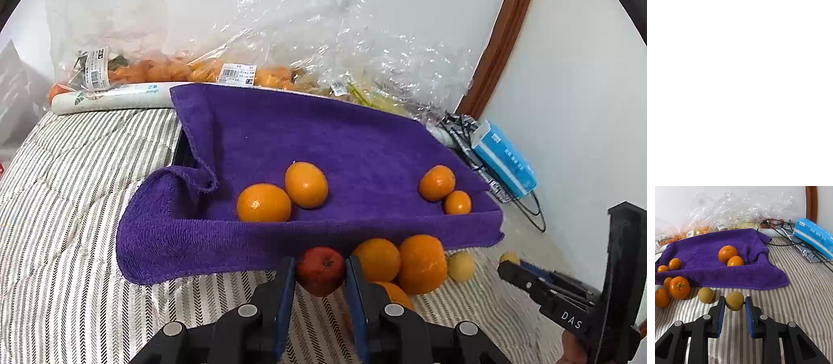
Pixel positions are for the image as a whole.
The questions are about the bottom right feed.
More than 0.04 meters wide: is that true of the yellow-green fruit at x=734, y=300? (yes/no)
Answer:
No
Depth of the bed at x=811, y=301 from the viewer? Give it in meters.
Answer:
0.125 meters
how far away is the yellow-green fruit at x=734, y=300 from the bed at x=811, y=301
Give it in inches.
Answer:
5.4 inches
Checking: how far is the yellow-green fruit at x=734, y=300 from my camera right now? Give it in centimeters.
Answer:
11.0 centimeters
